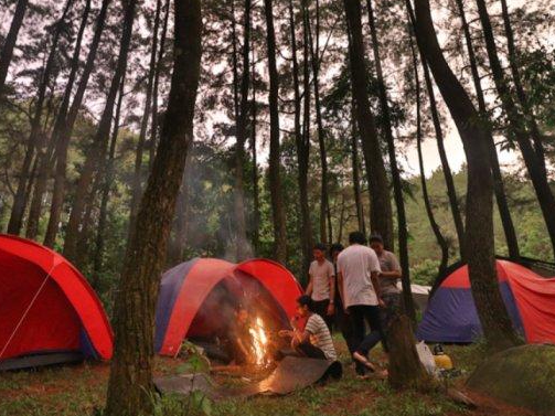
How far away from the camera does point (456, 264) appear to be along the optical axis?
1039cm

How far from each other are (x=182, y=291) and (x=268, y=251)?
44.6ft

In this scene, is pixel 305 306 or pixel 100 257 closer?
pixel 305 306

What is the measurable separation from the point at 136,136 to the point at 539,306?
19106mm

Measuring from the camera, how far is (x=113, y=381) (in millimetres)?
3283

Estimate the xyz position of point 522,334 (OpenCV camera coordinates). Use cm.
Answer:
(476, 249, 857)

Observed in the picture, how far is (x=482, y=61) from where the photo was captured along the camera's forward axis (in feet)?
49.0

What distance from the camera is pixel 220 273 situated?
843cm

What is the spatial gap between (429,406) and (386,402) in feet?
1.37

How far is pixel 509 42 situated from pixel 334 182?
10670 millimetres

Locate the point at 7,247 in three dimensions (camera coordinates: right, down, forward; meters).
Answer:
(-4.30, 0.63, 6.18)

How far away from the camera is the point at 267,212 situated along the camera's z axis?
23515 mm

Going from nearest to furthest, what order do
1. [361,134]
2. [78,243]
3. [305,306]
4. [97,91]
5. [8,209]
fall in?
[305,306]
[361,134]
[78,243]
[97,91]
[8,209]

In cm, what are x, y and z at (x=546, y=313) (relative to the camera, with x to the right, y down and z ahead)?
(537, 213, 884)

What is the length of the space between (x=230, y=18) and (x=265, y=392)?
49.1ft

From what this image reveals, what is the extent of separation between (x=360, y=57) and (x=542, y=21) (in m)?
7.96

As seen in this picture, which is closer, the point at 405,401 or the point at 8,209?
the point at 405,401

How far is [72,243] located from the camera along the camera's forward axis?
11.3 meters

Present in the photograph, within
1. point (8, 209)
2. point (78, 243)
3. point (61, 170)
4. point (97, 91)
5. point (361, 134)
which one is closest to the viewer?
point (361, 134)

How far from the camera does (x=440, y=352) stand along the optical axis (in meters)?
6.38

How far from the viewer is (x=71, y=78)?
1436 centimetres

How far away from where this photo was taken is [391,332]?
4878 mm
